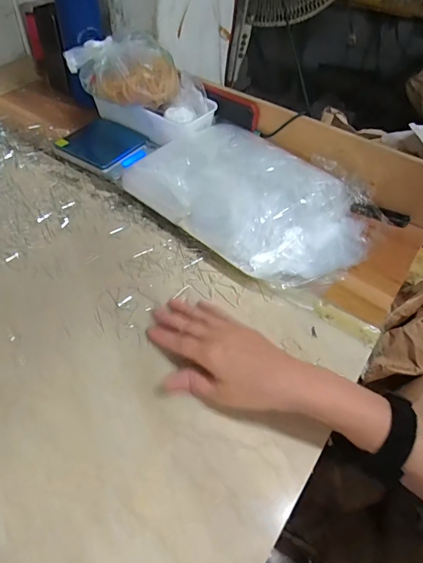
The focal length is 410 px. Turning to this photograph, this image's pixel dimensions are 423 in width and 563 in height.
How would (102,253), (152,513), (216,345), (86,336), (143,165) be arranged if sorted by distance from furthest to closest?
(143,165) → (102,253) → (86,336) → (216,345) → (152,513)

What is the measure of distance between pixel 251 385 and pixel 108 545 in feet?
0.526

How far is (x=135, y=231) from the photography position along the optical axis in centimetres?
51.3

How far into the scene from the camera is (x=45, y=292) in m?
0.438

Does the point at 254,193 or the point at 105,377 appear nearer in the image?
the point at 105,377

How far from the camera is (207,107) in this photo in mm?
599

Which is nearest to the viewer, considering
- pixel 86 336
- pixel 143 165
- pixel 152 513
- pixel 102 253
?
pixel 152 513

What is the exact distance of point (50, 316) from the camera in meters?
0.420

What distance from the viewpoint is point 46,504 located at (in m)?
0.309

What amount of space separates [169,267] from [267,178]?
6.66 inches

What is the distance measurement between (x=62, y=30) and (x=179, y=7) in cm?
18.1

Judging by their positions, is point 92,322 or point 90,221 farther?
point 90,221

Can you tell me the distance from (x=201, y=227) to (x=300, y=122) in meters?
0.235

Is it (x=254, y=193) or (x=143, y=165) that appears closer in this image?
(x=254, y=193)

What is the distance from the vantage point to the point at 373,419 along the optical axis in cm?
32.4

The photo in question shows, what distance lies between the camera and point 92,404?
36.5 cm

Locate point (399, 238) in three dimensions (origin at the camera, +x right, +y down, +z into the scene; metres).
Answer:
(0.251, -0.058, 0.542)

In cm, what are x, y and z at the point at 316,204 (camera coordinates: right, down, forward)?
(13.0, -9.5, 50.0)

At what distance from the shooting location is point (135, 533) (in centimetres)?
30.3

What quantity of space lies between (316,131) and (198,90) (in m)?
0.179

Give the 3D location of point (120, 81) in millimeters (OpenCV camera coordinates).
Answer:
(-122, -269, 547)

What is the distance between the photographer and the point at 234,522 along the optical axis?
1.027 ft

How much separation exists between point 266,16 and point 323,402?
1.003m
